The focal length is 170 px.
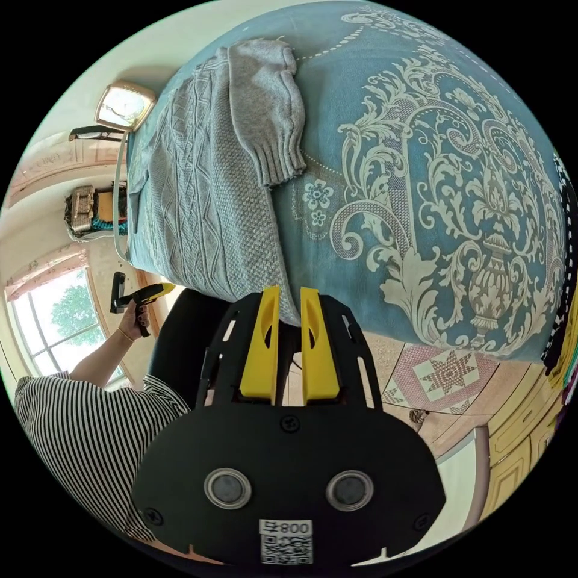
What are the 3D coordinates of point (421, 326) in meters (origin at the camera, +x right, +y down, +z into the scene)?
(0.148, 0.039, 0.156)

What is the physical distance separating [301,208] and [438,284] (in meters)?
0.18

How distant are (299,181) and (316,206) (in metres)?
0.04

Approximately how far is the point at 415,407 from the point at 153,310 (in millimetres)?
3859

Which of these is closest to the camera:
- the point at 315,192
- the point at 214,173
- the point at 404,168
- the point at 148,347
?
the point at 404,168

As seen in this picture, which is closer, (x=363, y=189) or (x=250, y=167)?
(x=363, y=189)

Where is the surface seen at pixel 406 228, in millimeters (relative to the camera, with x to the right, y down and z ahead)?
(118, -65, 142)

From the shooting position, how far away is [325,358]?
2.79 inches

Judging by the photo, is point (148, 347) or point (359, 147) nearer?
point (359, 147)

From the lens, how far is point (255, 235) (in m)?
0.22

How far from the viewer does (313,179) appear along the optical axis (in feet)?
0.58

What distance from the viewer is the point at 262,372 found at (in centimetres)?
6.5

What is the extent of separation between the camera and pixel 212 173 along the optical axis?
0.815ft

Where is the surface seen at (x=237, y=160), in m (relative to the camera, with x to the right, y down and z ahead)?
(-0.086, -0.209, 0.212)

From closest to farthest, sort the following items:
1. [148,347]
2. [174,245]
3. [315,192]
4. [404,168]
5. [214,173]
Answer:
[404,168] < [315,192] < [214,173] < [174,245] < [148,347]

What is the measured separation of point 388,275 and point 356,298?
45 millimetres

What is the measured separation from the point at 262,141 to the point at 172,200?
1.029 ft

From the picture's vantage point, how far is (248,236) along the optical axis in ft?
0.76

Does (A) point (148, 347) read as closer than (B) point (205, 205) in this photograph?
No

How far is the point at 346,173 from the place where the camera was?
158mm

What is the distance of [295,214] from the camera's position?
20.0 centimetres

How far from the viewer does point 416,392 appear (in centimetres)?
66.0

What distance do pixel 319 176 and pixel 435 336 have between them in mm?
236
